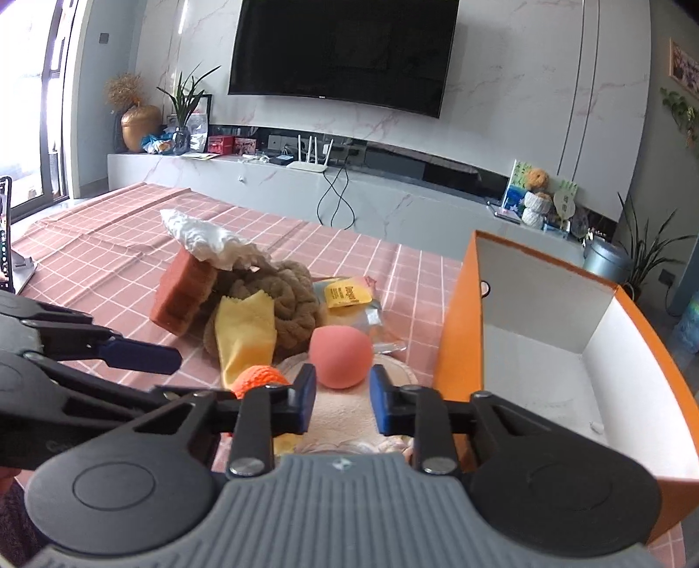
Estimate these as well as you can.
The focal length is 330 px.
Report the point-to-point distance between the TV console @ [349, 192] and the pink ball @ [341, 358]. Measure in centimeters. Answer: Approximately 135.0 cm.
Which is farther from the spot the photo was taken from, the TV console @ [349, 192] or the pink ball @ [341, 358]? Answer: The farther one is the TV console.
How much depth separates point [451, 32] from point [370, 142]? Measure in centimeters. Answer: 48.8 cm farther.
